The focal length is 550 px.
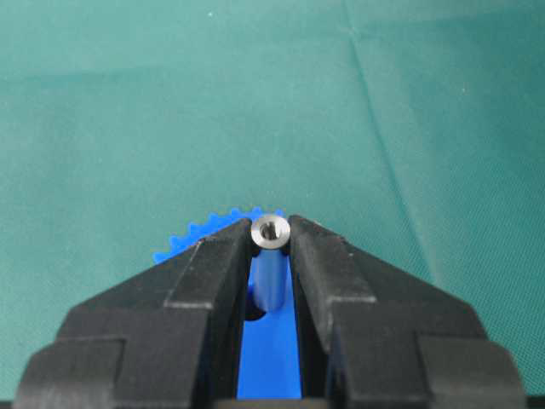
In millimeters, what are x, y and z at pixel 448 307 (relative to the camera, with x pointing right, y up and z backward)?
(28, -15, -88)

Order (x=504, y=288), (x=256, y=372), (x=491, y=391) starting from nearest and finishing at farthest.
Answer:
(x=491, y=391) < (x=256, y=372) < (x=504, y=288)

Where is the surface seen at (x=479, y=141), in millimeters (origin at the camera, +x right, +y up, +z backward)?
(99, 33, -261)

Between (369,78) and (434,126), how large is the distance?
0.133 ft

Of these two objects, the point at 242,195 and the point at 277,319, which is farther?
the point at 242,195

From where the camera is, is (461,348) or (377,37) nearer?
(461,348)

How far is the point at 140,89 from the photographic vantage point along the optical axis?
10.73 inches

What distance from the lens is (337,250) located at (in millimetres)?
119

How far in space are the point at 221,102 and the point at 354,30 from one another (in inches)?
3.23

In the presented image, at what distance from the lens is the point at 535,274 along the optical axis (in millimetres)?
234

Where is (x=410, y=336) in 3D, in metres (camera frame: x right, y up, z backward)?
(0.020, -0.018, -0.080)

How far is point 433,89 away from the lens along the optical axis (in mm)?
274

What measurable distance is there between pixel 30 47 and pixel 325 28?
15.3 cm

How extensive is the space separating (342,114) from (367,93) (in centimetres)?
1.8

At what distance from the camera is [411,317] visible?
0.278 feet

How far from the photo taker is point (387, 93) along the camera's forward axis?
0.272m

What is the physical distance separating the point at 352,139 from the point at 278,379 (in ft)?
0.423

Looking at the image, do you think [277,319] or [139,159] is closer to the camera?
[277,319]

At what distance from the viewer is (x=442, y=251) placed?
23.8 centimetres

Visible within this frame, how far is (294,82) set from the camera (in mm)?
275

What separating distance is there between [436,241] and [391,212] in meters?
0.023

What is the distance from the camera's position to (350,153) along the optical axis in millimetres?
258

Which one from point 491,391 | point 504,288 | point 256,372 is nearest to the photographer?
point 491,391
